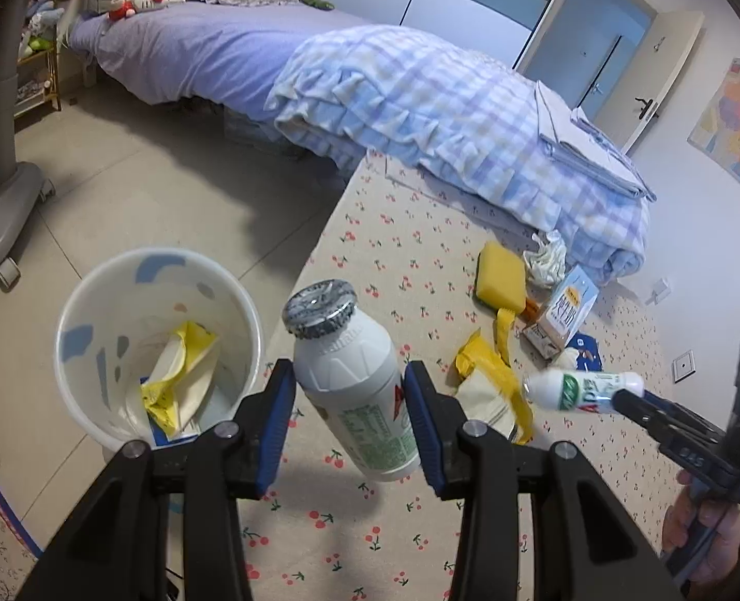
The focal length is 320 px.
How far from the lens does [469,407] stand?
0.248 metres

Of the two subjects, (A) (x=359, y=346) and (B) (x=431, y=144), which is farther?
(B) (x=431, y=144)

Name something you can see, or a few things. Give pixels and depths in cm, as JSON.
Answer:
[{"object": "cherry-print sheet", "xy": [363, 549], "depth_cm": 17.1}, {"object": "white drink bottle", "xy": [347, 347], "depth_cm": 9.9}, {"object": "yellow wrapper", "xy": [177, 374], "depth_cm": 28.0}, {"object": "white bin", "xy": [104, 285], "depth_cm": 21.3}]

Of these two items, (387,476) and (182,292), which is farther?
(182,292)

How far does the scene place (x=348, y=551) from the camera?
0.549 ft

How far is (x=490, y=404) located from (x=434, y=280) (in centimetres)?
14.9

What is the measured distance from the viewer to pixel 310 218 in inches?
30.67

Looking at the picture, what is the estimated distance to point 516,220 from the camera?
1.513ft

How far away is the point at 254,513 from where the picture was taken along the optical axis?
0.163 metres

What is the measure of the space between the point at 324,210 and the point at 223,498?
2.682 ft

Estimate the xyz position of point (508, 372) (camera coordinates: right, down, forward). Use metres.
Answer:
(0.135, 0.070, 0.283)

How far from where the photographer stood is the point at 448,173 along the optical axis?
428 millimetres

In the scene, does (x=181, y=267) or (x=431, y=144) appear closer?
(x=181, y=267)

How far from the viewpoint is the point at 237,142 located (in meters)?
0.840

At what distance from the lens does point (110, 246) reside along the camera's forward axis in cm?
52.1

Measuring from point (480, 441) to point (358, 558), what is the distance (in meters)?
0.173

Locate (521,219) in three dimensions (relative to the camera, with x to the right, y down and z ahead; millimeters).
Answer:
(219, -113, 409)

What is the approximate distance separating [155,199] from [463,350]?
767 millimetres
